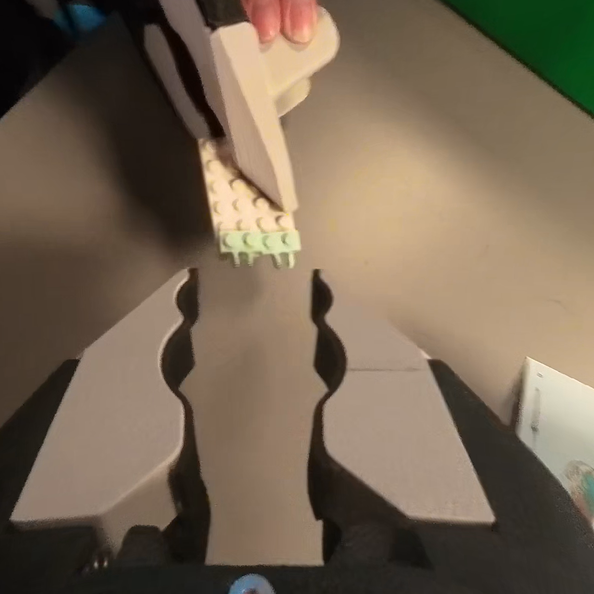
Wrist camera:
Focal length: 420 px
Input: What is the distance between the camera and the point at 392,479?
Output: 2.7 inches.
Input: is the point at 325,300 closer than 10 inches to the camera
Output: Yes.
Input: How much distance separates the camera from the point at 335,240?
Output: 8.0 inches.
